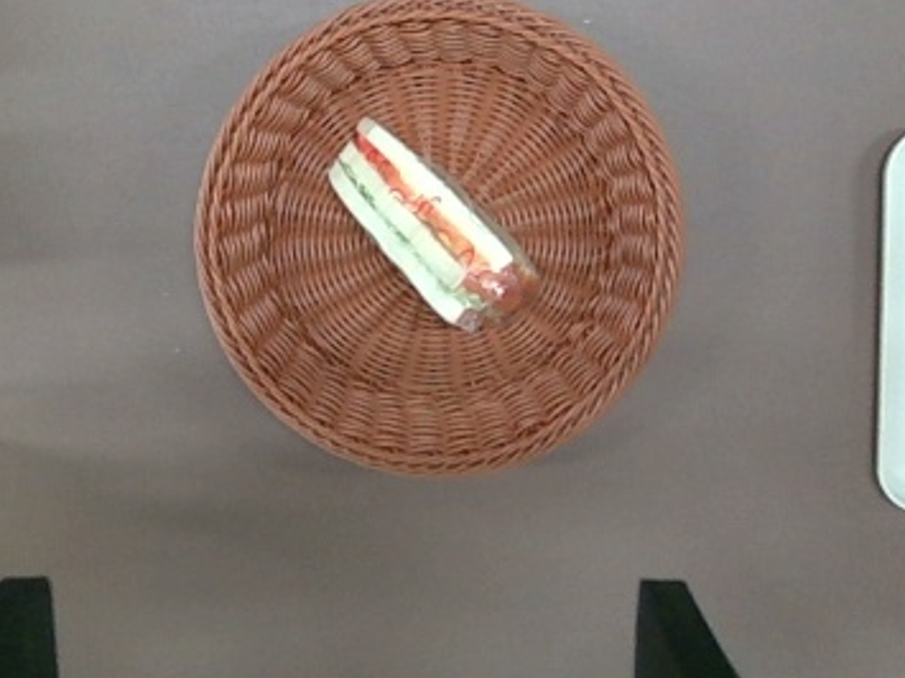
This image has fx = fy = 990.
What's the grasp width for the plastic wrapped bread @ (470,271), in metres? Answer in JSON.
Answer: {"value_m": 0.057}
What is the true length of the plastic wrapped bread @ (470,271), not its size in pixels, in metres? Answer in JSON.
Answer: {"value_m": 0.133}
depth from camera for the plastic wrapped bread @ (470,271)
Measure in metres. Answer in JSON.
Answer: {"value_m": 0.537}
